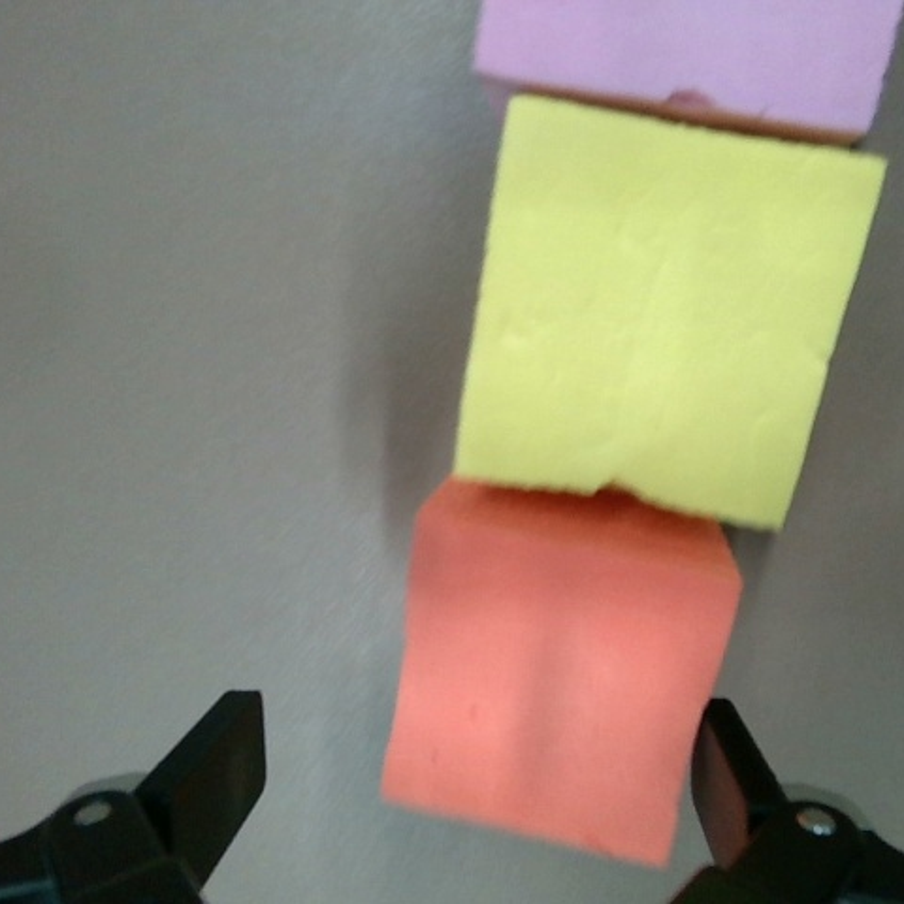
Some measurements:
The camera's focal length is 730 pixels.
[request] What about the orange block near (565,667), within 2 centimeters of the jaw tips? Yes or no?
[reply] No
